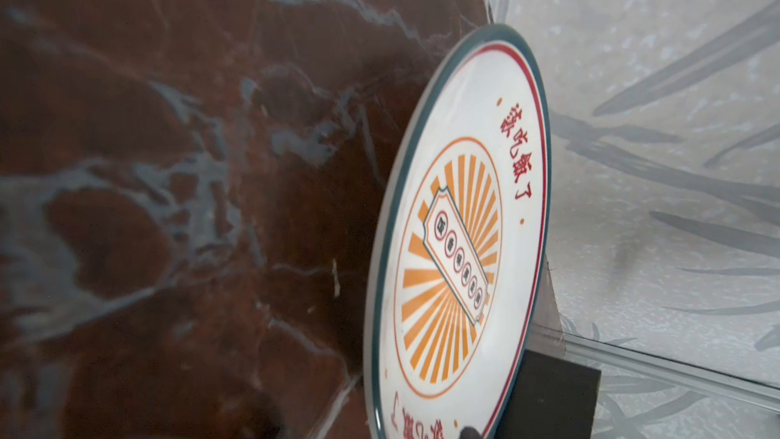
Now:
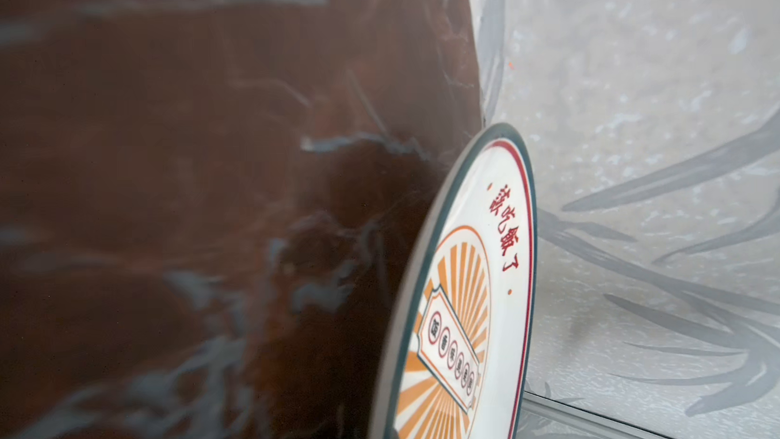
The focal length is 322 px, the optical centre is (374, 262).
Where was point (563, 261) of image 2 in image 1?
[600, 177]
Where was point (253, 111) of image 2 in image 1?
out of view
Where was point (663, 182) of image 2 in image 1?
[711, 59]
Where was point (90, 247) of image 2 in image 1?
[85, 42]
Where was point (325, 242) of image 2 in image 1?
[300, 95]
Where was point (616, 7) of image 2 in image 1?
out of view
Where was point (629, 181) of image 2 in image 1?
[668, 66]
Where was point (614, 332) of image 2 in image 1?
[665, 257]
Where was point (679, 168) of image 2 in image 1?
[729, 38]
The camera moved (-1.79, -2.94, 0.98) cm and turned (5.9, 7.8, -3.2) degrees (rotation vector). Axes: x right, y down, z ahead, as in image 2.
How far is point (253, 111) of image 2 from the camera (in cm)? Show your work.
Same point in image 1: out of view, so can't triangulate
Estimated depth ≈ 5.5 cm
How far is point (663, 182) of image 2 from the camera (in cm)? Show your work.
Same point in image 1: (711, 59)
Lens distortion: small, but non-square pixels can throw off triangulation
Estimated depth ≈ 21.1 cm
